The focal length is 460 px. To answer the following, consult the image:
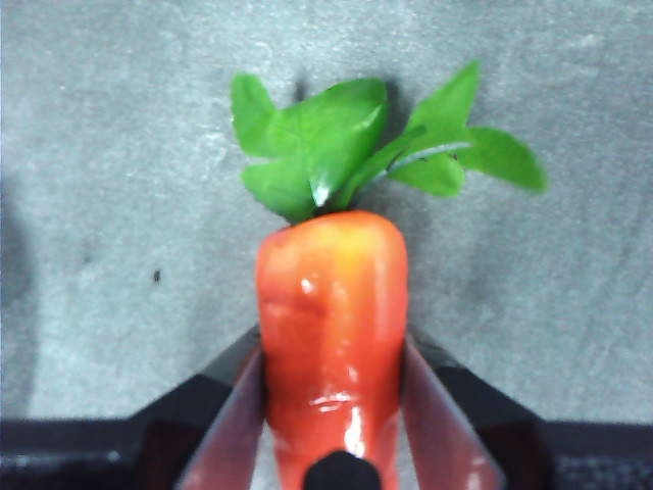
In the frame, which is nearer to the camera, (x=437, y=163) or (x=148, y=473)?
(x=148, y=473)

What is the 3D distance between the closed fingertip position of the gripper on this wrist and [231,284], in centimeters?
3.8

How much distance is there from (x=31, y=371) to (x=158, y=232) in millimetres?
61

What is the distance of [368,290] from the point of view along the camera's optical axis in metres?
0.105

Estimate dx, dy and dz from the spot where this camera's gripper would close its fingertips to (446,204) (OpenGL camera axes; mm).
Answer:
(35, 38, -11)

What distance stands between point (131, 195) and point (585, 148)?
14.7cm

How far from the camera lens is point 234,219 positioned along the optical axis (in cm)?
15.0

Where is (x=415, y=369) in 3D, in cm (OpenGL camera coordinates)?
(1.9, -2.9, -10.6)

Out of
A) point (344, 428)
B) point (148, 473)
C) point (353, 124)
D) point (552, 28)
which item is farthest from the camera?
point (552, 28)

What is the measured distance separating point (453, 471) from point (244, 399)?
0.044 m

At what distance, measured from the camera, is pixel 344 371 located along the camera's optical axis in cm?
10.5

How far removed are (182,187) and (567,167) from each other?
0.123 m

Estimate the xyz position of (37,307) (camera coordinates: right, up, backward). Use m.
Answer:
(-0.098, -0.021, -0.153)

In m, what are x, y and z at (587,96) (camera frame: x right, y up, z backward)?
(0.079, 0.046, -0.145)

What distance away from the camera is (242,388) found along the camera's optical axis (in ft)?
0.318

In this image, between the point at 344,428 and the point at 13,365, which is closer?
the point at 344,428

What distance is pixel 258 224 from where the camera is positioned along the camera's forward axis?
0.491 ft

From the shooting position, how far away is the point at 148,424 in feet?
0.217

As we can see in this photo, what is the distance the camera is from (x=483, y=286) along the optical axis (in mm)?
141

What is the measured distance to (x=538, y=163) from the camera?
0.144 m

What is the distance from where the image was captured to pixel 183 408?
0.083 meters

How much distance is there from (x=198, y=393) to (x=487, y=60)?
0.130 m

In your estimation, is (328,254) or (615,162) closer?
(328,254)

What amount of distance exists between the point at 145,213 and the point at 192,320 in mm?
39

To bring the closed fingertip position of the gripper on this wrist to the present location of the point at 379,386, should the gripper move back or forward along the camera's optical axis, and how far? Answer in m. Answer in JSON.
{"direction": "back", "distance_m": 0.027}

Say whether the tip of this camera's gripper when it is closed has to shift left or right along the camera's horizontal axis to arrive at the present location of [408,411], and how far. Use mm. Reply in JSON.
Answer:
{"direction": "right", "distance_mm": 18}

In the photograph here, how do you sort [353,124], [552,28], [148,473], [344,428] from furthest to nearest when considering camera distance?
[552,28] → [353,124] → [344,428] → [148,473]
